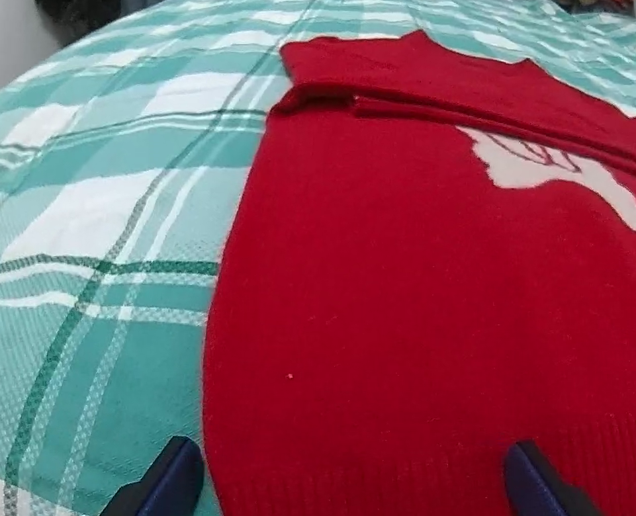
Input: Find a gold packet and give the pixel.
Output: This image doesn't seem to have a gold packet in it.
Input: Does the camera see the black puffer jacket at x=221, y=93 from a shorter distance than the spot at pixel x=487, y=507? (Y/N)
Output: I can't see the black puffer jacket here.
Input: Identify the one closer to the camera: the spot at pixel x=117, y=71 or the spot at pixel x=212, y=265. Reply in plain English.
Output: The spot at pixel x=212, y=265 sits closer.
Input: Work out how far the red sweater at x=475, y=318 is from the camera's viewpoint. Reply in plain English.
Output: 13.0cm, roughly.
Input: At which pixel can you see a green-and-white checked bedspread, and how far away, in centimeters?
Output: x=45, y=264, 16.3cm
